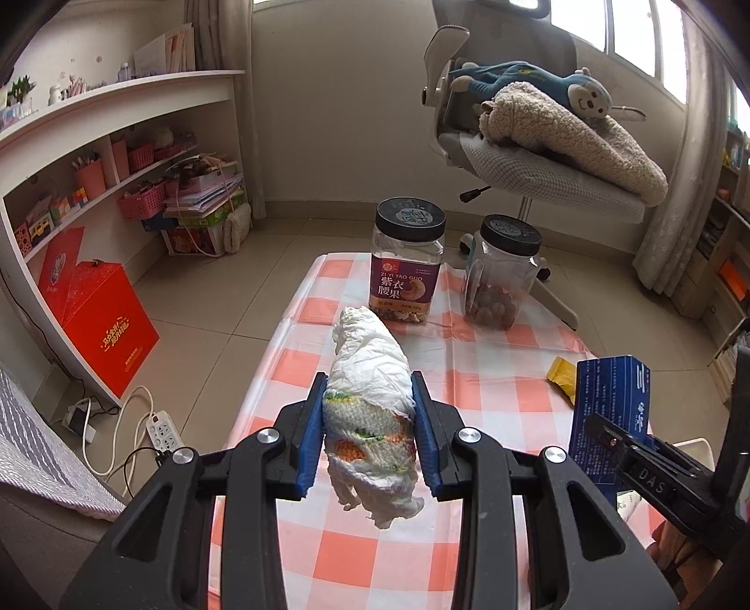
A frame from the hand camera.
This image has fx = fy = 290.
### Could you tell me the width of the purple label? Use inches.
3.6 in

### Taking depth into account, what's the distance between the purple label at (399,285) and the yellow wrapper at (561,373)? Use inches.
11.0 in

